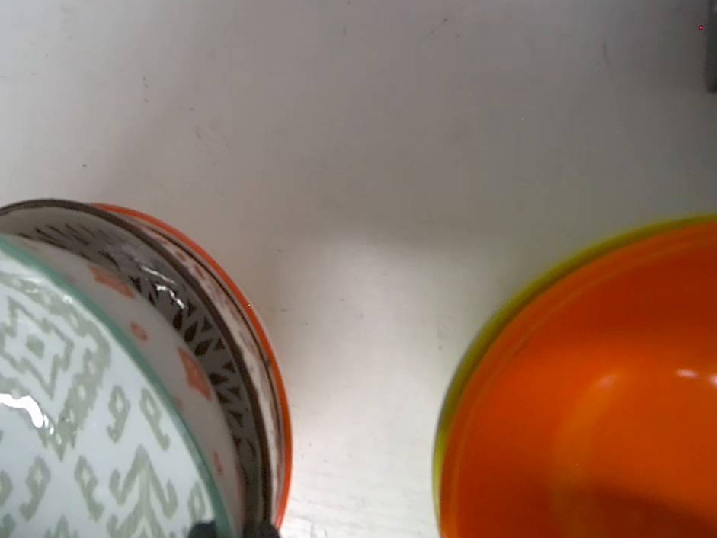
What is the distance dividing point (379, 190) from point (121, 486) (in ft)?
0.374

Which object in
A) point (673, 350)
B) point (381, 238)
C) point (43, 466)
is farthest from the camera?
point (381, 238)

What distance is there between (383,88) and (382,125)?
0.011 m

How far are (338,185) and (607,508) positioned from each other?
0.112 meters

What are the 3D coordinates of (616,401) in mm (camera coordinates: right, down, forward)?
(65, 32, 160)

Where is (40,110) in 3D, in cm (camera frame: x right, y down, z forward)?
(-12.7, -6.0, 18.0)

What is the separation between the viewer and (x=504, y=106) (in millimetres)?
172

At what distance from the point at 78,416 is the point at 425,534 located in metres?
0.119

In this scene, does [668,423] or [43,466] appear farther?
[668,423]

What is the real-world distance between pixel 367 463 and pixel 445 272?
0.065 metres

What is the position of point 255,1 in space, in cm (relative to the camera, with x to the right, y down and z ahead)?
(-3.6, -8.7, 17.4)

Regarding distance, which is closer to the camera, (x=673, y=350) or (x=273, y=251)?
(x=673, y=350)

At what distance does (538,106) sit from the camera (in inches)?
6.77

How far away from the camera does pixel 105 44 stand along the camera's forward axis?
0.178 meters

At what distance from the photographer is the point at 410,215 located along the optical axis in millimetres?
174

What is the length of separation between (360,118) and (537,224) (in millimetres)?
61

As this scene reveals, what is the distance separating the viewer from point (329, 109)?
17.4 cm

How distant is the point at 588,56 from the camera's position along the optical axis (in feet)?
0.559

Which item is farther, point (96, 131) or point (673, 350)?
point (96, 131)

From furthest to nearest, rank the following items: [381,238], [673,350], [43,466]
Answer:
[381,238] > [673,350] > [43,466]

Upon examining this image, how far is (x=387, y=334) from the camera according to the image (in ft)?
0.580

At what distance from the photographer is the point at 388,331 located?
17.6 centimetres

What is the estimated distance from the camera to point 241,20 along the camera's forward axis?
17.5 centimetres
